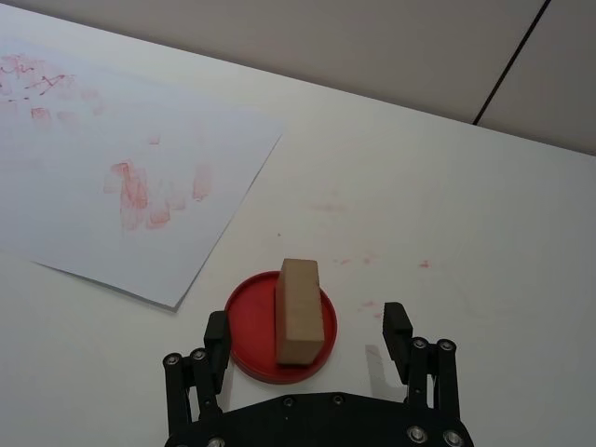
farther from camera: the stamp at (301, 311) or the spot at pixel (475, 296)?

Farther: the spot at pixel (475, 296)

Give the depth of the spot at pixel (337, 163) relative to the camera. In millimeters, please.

The camera is 310mm from the spot at pixel (337, 163).

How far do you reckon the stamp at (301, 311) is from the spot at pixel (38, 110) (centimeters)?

About 27.7cm, straight-line.

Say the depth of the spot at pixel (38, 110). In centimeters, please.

It's about 29.6cm away.

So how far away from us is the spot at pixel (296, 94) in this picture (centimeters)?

About 36.2cm.

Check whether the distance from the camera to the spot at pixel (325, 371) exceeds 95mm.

Yes.

